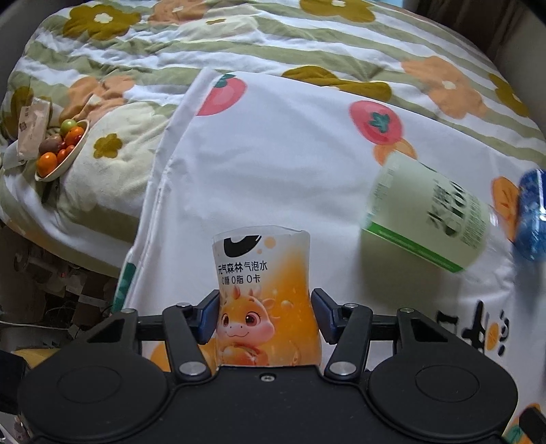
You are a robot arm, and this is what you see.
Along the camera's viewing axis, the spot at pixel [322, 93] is 23 cm out.
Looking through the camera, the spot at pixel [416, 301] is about 17 cm away.
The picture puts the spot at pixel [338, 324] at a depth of 10 cm.
